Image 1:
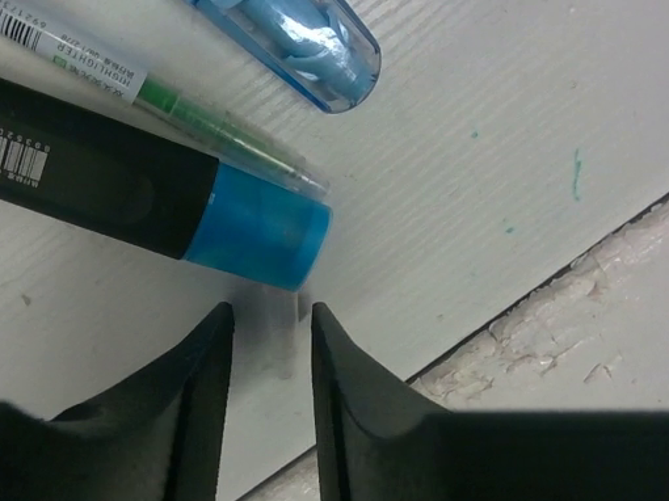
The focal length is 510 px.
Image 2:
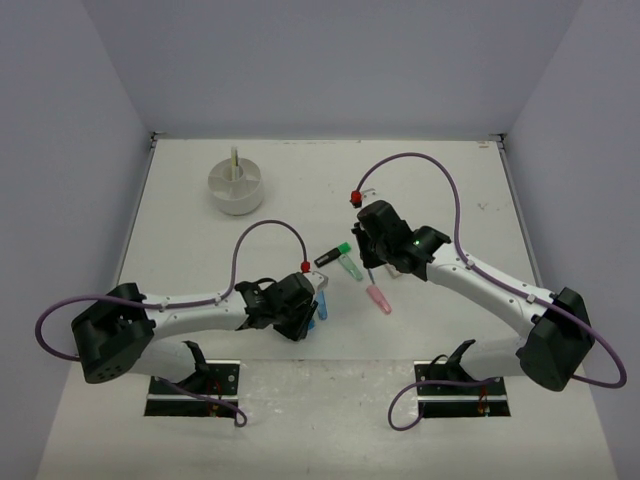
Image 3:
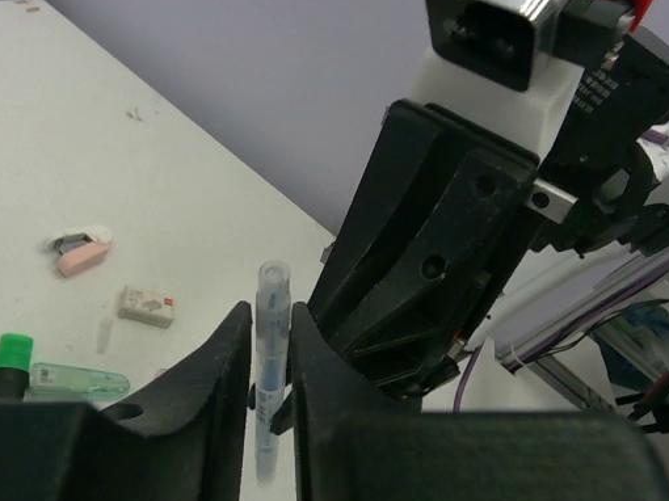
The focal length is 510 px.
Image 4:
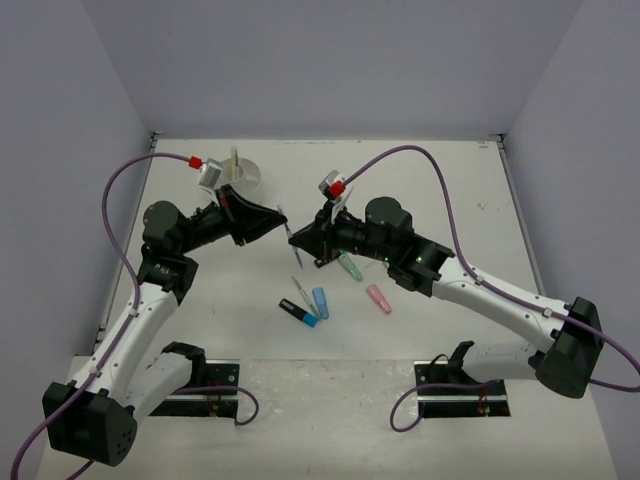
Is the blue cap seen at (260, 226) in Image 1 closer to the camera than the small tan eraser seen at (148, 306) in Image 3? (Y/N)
Y

